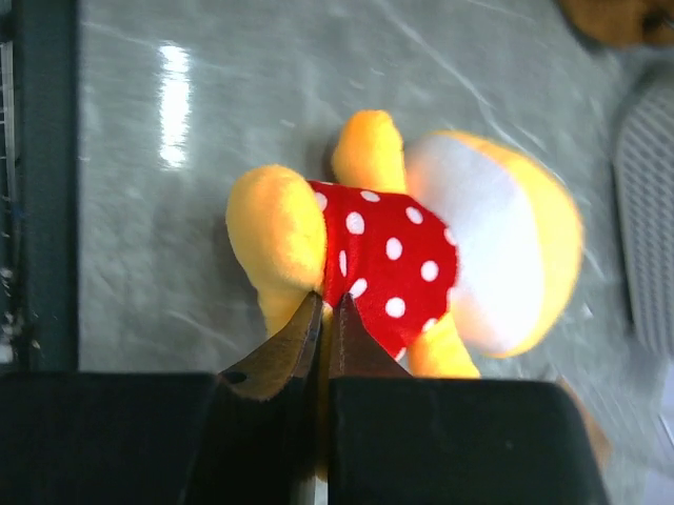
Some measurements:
Question: Give me the range from the camera to the point at (637, 473).
Answer: Judging by eye, the point at (637, 473) is 22.7 inches from the camera.

Question: distance between the point at (16, 73) and the point at (300, 302)?
Answer: The estimated distance from the point at (300, 302) to the point at (16, 73) is 4.7 inches.

Question: Quick sanity check: the point at (300, 302) more than 10 inches out from the camera?
Answer: Nope.

Question: how far away is the point at (151, 331) from the camera in this shot
Answer: Judging by eye, the point at (151, 331) is 6.7 inches from the camera.

